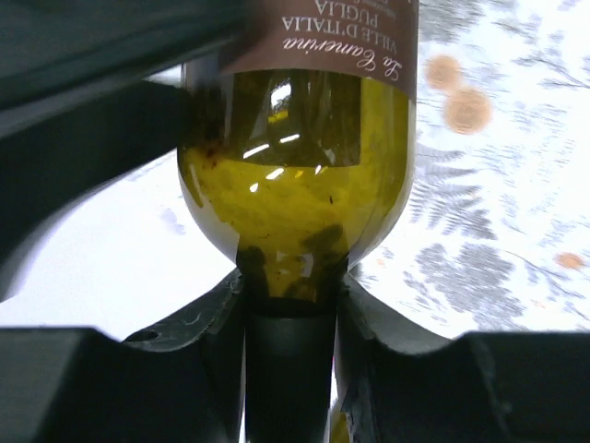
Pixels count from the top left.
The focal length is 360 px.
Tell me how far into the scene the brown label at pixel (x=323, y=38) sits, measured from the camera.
Approx. 8.1 cm.
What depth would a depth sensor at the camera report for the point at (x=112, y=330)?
Approx. 62.1 cm.
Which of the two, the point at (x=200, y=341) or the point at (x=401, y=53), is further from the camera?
The point at (x=401, y=53).
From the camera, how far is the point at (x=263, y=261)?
Approx. 10.1 cm.
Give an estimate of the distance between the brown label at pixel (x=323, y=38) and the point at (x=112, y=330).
Approx. 67.1 cm.
